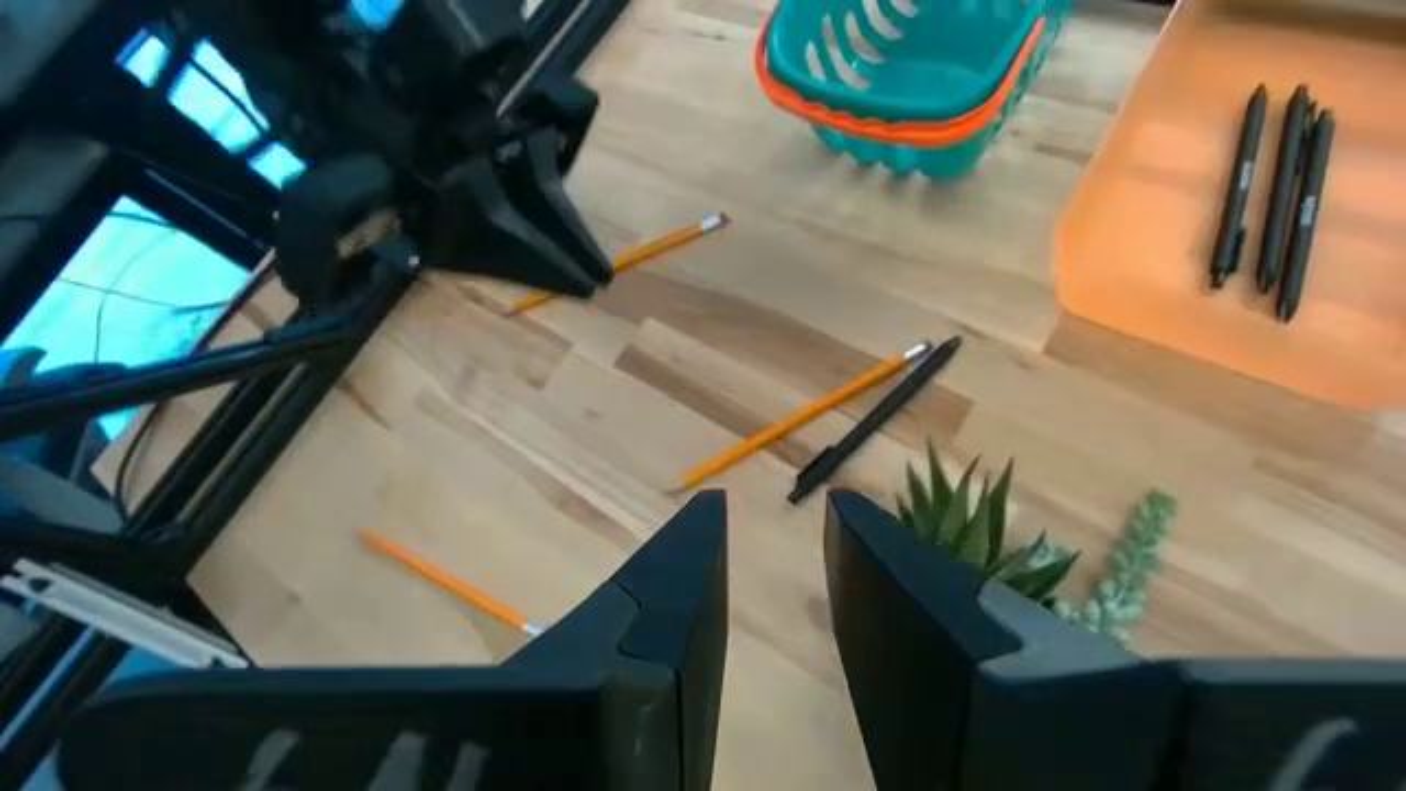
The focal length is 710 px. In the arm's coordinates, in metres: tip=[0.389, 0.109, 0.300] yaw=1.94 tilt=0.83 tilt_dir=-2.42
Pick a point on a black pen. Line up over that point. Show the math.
Black pen: at (842, 449)
Spot straight below the gripper: (940, 649)
Offset right in the image ≈ -0.044 m
Offset up in the image ≈ 0.114 m
Image right, in the arm's axes = (cos(yaw), sin(yaw)) = (cos(1.94), sin(1.94)) = (-0.361, 0.933)
Image up, in the arm's axes = (-sin(yaw), cos(yaw)) = (-0.933, -0.361)
Move = offset right * image right + offset up * image up = -0.044 * (-0.361, 0.933) + 0.114 * (-0.933, -0.361) = (-0.090, -0.082) m
New position = tip + move = (0.389, 0.109) + (-0.090, -0.082) = (0.299, 0.027) m
Length of the move = sqrt((-0.090)^2 + (-0.082)^2) = 0.122 m
Lined up before the move (within 0.02 m)? 0.122 >= 0.02, so no
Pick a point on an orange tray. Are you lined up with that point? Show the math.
Orange tray: at (1134, 238)
Spot straight below the gripper: (940, 649)
Offset right in the image ≈ 0.141 m
Offset up in the image ≈ 0.233 m
Image right, in the arm's axes = (cos(yaw), sin(yaw)) = (cos(1.94), sin(1.94)) = (-0.361, 0.933)
Image up, in the arm's axes = (-sin(yaw), cos(yaw)) = (-0.933, -0.361)
Move = offset right * image right + offset up * image up = 0.141 * (-0.361, 0.933) + 0.233 * (-0.933, -0.361) = (-0.268, 0.047) m
New position = tip + move = (0.389, 0.109) + (-0.268, 0.047) = (0.121, 0.156) m
Length of the move = sqrt((-0.268)^2 + 0.047^2) = 0.272 m
Lined up (within 0.02 m)? 0.272 >= 0.02, so no
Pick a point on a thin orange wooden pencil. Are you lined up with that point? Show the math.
Thin orange wooden pencil: at (715, 220)
Spot straight below the gripper: (940, 649)
Offset right in the image ≈ -0.127 m
Offset up in the image ≈ 0.303 m
Image right, in the arm's axes = (cos(yaw), sin(yaw)) = (cos(1.94), sin(1.94)) = (-0.361, 0.933)
Image up, in the arm's axes = (-sin(yaw), cos(yaw)) = (-0.933, -0.361)
Move = offset right * image right + offset up * image up = -0.127 * (-0.361, 0.933) + 0.303 * (-0.933, -0.361) = (-0.237, -0.228) m
New position = tip + move = (0.389, 0.109) + (-0.237, -0.228) = (0.152, -0.119) m
Length of the move = sqrt((-0.237)^2 + (-0.228)^2) = 0.329 m
Lined up (within 0.02 m)? 0.329 >= 0.02, so no
